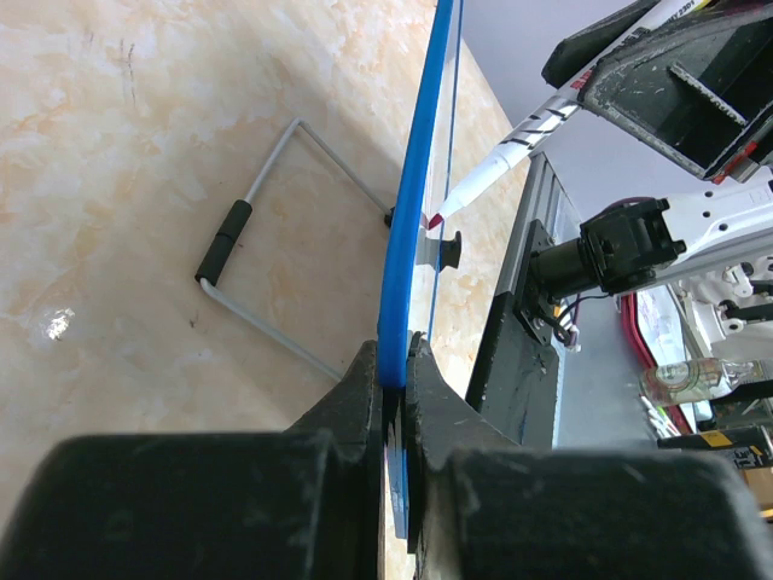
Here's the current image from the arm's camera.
With respect to the gripper tips, the lateral displacement of the black grip at (232, 226) is 0.087 m left.
The axial distance from the jaws to the black grip at (232, 226) is 0.105 m.
With the gripper as reference, the marker at (559, 108) sits to the right.
Looking down the gripper's axis, the fingertips are behind the marker at (559, 108) by 0.070 m.
